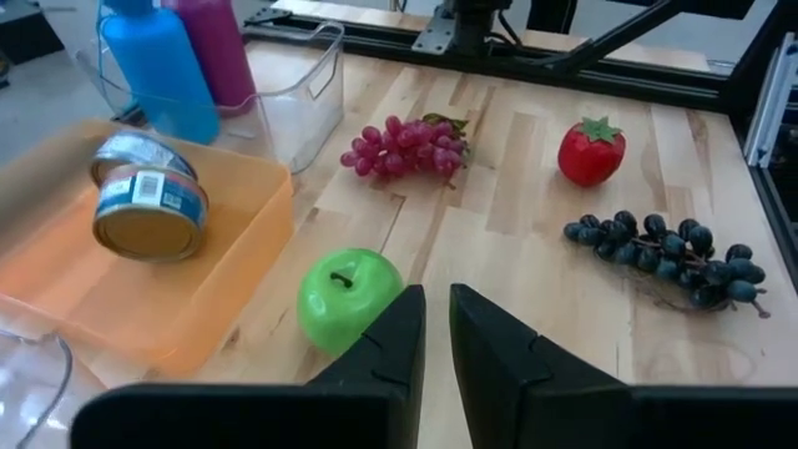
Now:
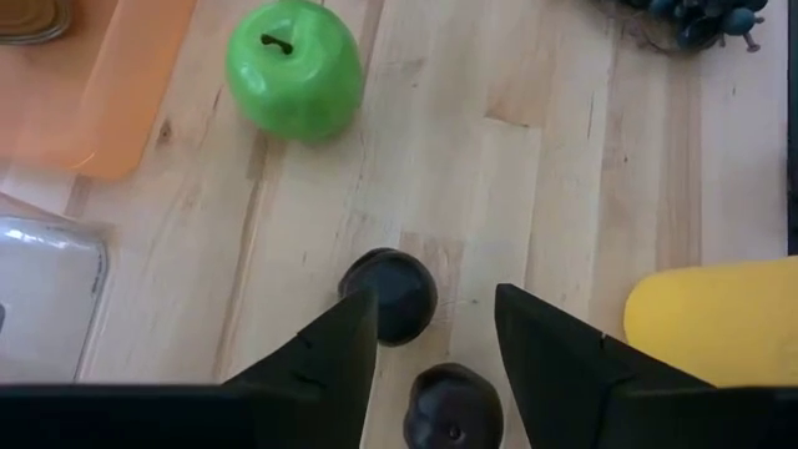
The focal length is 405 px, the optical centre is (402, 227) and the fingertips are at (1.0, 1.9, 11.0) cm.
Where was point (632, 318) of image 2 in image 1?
out of view
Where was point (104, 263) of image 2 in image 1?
out of view
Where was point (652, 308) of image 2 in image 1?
out of view
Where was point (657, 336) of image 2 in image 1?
out of view
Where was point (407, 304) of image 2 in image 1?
out of view
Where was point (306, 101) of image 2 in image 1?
[354, 326]
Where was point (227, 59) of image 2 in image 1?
[301, 287]
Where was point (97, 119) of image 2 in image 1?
[189, 323]
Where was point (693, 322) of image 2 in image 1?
out of view
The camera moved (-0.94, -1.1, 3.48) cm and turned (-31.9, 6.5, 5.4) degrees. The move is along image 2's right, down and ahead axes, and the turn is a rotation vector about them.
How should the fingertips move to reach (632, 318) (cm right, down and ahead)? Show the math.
Match in image 1: out of view, so can't triangulate
Depth by eye ≈ 25.6 cm
Right of the camera ≈ 14.7 cm
Down from the camera ≈ 5.8 cm
From the fingertips = (right, down, depth) − fingertips = (14.7, 5.8, 25.6) − (1.0, 1.9, 11.0) = (13.7, 3.9, 14.6) cm
Between the fingers? no
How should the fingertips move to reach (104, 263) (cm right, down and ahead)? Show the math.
Match in image 1: out of view, so can't triangulate
Depth by eye ≈ 25.6 cm
Right of the camera ≈ -19.1 cm
Down from the camera ≈ 2.3 cm
From the fingertips = (right, down, depth) − fingertips = (-19.1, 2.3, 25.6) − (1.0, 1.9, 11.0) = (-20.1, 0.4, 14.6) cm
Between the fingers? no
